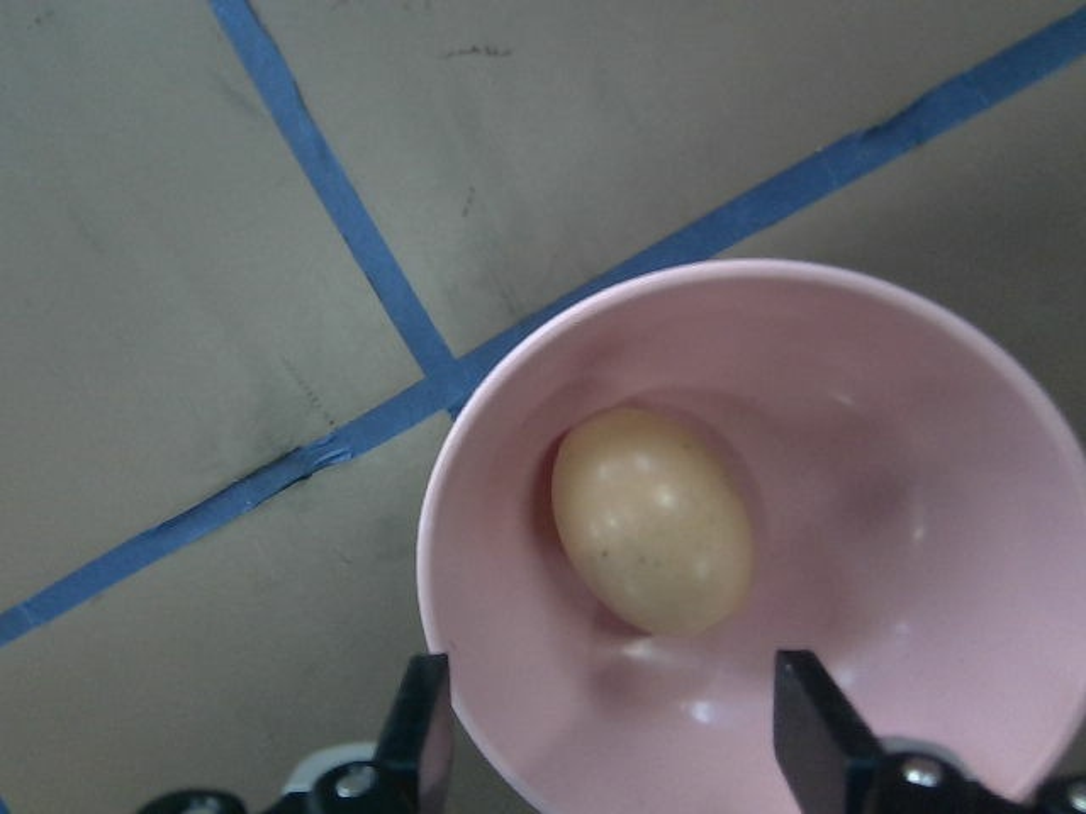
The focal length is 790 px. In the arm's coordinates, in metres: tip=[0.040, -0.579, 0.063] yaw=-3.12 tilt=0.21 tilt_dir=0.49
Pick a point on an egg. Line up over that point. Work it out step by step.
Egg: at (650, 512)
Spot straight below the gripper: (622, 623)
Error right in the picture ≈ 0.007 m
Error up in the picture ≈ 0.028 m
Picture right, in the arm's axes = (cos(yaw), sin(yaw)) = (cos(-3.12), sin(-3.12)) = (-1.000, -0.022)
Picture up, in the arm's axes = (-sin(yaw), cos(yaw)) = (0.022, -1.000)
Move = error right · picture right + error up · picture up = 0.007 · (-1.000, -0.022) + 0.028 · (0.022, -1.000) = (-0.006, -0.028) m
New position = tip + move = (0.040, -0.579) + (-0.006, -0.028) = (0.034, -0.607) m
Distance to move = √((-0.006)² + (-0.028)²) = 0.029 m
Lined up before the move (within 0.02 m)? 0.029 ≥ 0.02, so no
